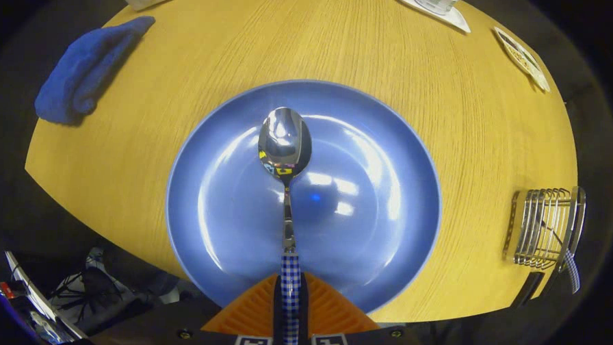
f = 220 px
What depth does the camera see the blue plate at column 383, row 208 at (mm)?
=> Roughly 175 millimeters.
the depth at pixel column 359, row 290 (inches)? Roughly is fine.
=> 6 inches.
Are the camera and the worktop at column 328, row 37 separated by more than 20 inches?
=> no
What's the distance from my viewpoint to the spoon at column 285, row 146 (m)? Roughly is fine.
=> 0.16 meters, roughly.
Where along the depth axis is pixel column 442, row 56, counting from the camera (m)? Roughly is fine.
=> I'd say 0.21 meters.
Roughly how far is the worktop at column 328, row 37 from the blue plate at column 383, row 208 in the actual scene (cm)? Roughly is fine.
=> Somewhere around 21 centimeters.
